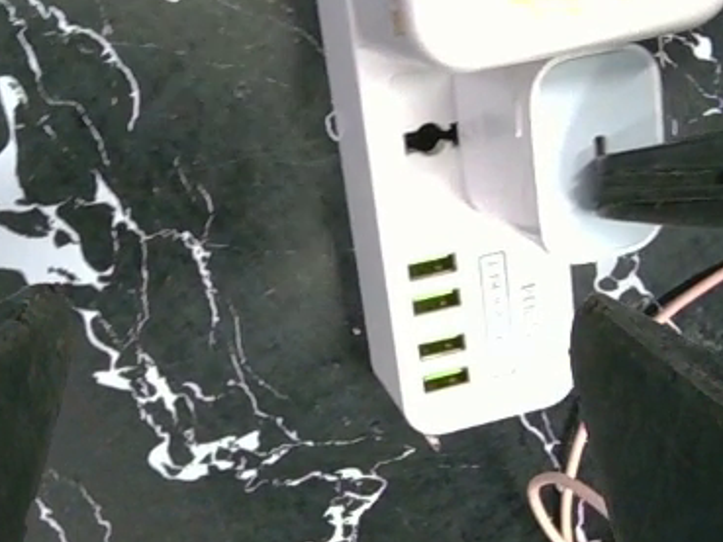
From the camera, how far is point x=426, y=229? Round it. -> Looking through the camera, point x=426, y=229 is about 8 in away.
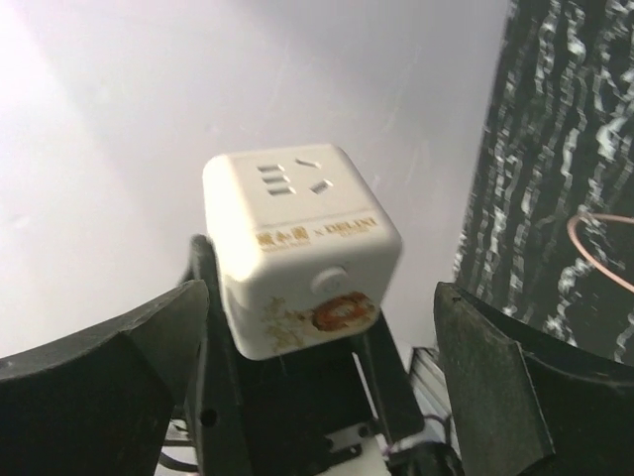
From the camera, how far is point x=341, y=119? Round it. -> Looking through the camera, point x=341, y=119 is about 27 in away.
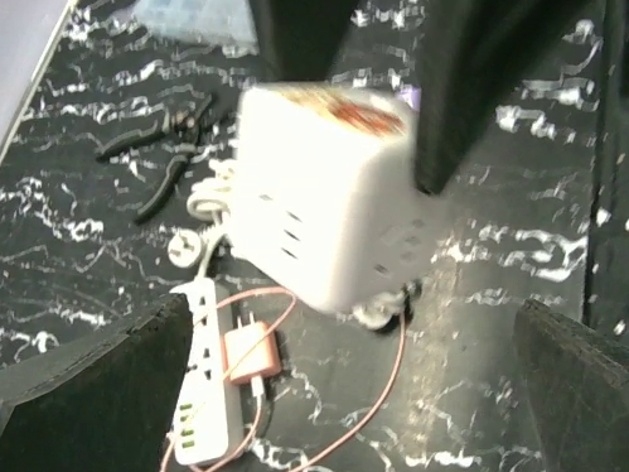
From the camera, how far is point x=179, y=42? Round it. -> Looking through the camera, point x=179, y=42 is about 28 in away.
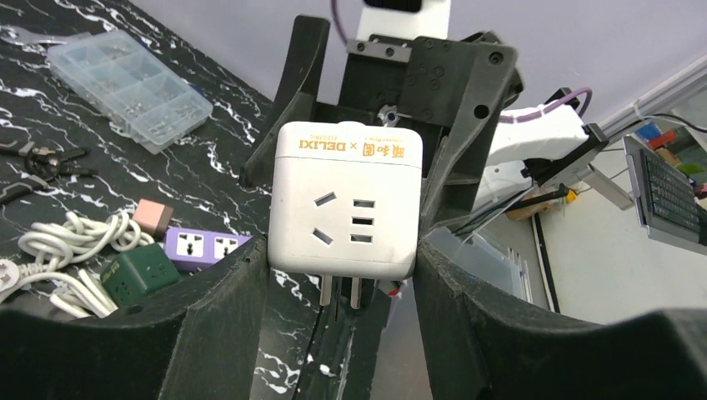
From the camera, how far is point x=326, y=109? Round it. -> Looking through the camera, point x=326, y=109 is about 10 in away.
